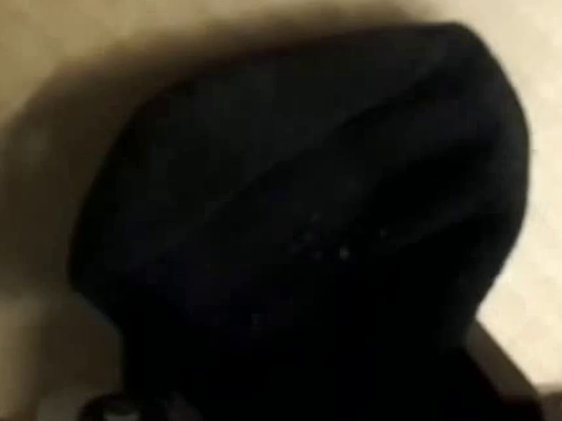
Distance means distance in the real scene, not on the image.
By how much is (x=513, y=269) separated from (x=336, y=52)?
0.182ft

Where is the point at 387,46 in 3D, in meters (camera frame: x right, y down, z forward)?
(0.016, -0.025, 0.154)

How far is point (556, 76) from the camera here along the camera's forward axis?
168 mm

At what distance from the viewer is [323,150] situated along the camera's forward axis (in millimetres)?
158

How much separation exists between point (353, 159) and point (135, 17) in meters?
0.042

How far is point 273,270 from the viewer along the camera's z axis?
160 millimetres

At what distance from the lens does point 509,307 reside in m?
0.184

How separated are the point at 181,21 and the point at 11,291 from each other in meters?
0.055

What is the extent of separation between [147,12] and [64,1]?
13 millimetres

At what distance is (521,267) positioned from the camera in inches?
7.11

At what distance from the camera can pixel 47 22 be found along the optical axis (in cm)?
14.8

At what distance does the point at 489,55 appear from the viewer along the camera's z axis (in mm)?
157

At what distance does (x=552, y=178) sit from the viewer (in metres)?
0.175

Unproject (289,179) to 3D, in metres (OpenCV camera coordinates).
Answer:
(0.001, -0.005, 0.157)

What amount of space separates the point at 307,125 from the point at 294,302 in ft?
0.098

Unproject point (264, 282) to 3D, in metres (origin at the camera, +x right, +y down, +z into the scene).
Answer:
(-0.003, 0.012, 0.160)

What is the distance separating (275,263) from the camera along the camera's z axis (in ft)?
0.524
